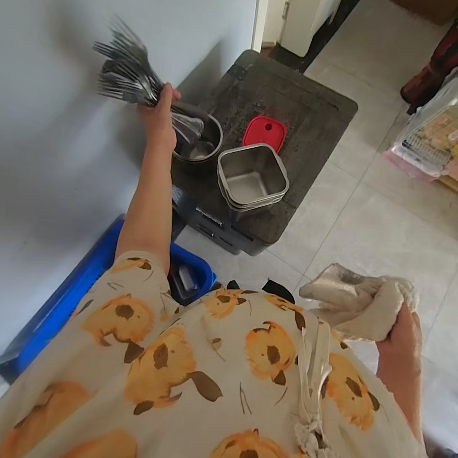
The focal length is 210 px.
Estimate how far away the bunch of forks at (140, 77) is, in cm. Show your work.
Endpoints: (98, 41), (191, 145)
Physical size ~ 27.0 cm
Apparent size = sqrt((191 - 98)**2 + (145 - 41)**2) = 140 px
Distance = focal length * physical size / apparent size = 210 * 27.0 / 140 = 40.5 cm
